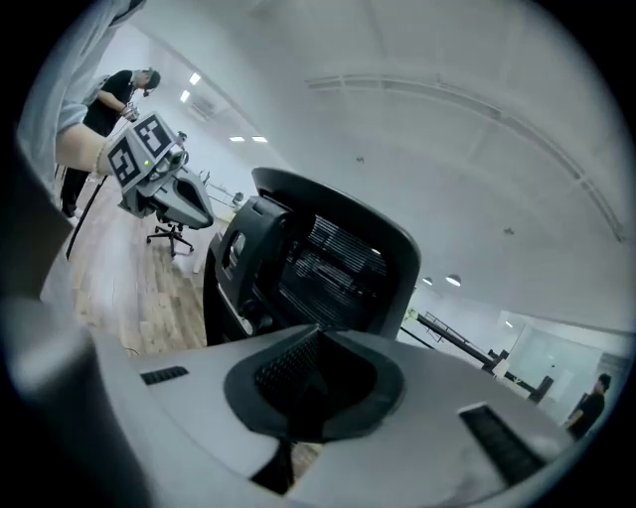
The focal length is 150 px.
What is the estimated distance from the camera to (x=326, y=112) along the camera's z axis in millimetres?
2377

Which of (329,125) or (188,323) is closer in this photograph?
(188,323)

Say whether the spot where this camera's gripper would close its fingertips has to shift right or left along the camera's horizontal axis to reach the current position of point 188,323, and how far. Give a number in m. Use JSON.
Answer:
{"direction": "left", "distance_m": 1.014}

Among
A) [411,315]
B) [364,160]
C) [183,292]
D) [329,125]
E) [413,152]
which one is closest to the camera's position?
[411,315]

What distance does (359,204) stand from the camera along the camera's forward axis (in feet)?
0.42

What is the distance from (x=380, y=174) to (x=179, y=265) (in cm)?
417.8

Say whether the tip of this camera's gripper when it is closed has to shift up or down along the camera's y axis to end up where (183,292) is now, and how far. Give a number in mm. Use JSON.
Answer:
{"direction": "down", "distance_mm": 336}

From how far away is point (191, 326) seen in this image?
88.1 centimetres

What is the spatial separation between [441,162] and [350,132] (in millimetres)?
1897

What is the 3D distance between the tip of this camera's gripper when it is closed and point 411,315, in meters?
1.05

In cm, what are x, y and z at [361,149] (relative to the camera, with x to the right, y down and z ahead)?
(95.2, -229.2, 290.5)

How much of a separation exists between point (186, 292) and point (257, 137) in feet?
16.48

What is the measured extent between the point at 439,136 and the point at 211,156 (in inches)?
263.75

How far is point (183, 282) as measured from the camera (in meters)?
1.21

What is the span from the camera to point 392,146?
2.42 metres

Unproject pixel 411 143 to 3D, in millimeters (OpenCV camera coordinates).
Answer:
(1693, -1968, 2105)

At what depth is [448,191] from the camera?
2458 mm

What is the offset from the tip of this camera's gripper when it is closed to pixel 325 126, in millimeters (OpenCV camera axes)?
(155, -2806, 2618)

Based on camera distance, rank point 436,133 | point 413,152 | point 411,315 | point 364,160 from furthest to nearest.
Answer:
1. point 364,160
2. point 413,152
3. point 436,133
4. point 411,315

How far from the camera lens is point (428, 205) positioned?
3220 mm

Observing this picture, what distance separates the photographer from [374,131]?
91.74 inches

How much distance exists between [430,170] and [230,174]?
642.7 centimetres

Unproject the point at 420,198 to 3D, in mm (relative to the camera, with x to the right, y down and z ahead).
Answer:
(2540, -1308, 3189)

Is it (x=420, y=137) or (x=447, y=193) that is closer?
(x=420, y=137)

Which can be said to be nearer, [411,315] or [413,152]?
[411,315]

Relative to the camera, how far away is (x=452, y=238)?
3.55 m

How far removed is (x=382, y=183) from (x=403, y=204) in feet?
2.99
